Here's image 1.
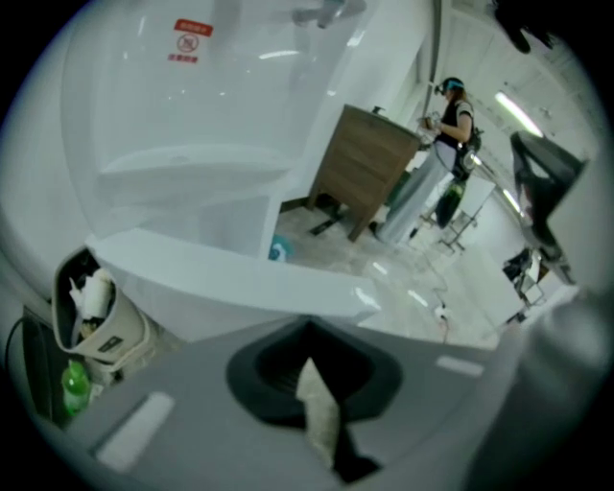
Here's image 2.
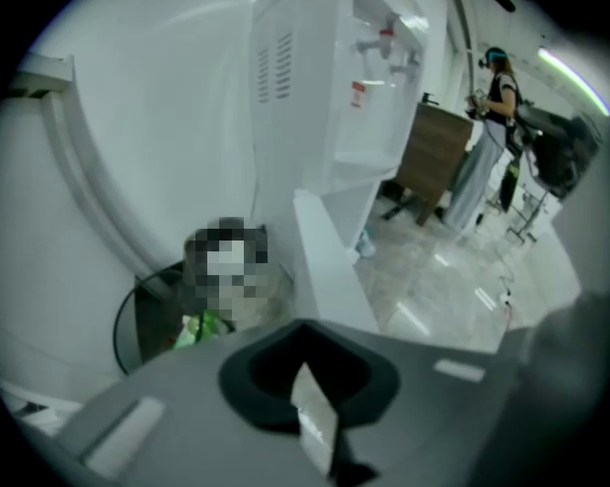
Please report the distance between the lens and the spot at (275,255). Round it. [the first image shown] Around 22 inches.
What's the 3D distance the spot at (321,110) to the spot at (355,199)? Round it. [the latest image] I'd say 14 inches.
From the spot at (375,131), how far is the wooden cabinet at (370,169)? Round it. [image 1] Around 8 inches, point to point.
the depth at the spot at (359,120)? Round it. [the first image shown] Around 25 inches.
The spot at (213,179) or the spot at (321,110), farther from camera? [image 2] The spot at (213,179) is more distant.
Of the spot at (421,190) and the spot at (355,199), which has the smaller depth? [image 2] Looks like the spot at (355,199).
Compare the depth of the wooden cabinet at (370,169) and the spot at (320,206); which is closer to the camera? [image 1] The wooden cabinet at (370,169) is closest.
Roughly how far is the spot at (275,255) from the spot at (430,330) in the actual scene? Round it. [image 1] About 39 inches, straight-line.
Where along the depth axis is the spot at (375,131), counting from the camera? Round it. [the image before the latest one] That's 25 inches.
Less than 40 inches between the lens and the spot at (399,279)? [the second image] yes
